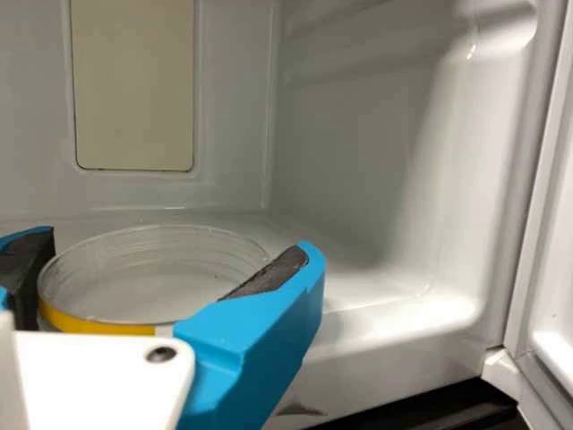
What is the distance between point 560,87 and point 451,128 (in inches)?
2.26

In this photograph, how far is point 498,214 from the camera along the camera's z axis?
0.621ft

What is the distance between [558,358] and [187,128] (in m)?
0.328

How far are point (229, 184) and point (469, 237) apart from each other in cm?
25.3

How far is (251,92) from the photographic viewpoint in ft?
1.301

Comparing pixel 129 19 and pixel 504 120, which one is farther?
pixel 129 19

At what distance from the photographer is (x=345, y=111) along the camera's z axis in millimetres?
303

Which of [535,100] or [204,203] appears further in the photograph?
[204,203]

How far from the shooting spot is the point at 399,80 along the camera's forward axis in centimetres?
24.8

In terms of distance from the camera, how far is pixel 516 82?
17.9 centimetres

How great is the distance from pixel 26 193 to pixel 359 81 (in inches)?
11.14

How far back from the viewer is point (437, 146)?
222 millimetres

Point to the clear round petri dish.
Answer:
[157, 279]

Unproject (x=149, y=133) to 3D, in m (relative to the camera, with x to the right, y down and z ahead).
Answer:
(-0.123, -0.073, 0.365)

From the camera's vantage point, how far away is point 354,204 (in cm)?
29.5

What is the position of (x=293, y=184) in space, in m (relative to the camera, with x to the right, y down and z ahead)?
(0.007, -0.028, 0.383)

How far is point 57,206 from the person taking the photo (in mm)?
347

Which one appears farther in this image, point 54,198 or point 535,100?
point 54,198
